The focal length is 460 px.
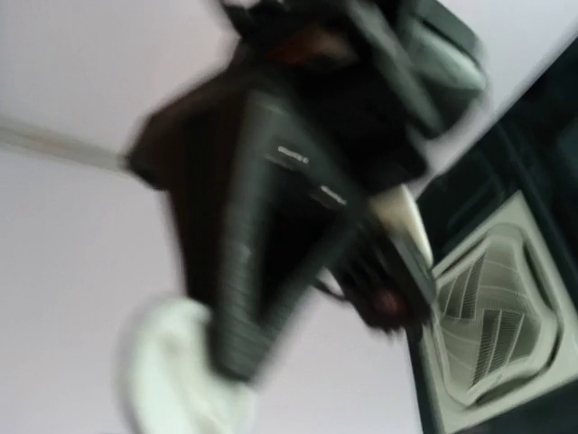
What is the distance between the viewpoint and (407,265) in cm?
19.1

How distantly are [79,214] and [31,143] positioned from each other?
0.19m

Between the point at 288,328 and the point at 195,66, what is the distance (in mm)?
713

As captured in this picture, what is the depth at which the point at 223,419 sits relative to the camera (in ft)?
0.33

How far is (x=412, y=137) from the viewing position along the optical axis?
143 millimetres

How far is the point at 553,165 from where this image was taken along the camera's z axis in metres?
1.54

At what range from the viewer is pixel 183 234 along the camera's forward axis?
124mm

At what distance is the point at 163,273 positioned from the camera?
80.7 cm

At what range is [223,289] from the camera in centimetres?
11.1

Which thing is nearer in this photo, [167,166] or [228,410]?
[228,410]

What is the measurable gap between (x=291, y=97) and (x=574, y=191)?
1642 millimetres

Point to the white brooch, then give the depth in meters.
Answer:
(172, 381), 0.097 meters

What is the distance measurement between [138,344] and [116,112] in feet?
2.66

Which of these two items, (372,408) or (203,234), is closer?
(203,234)

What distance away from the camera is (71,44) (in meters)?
0.71

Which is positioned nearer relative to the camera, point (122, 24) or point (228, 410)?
point (228, 410)

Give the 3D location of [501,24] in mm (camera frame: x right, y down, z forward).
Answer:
(406, -359, 776)

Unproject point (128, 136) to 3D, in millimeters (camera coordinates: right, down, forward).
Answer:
(-306, -157, 871)
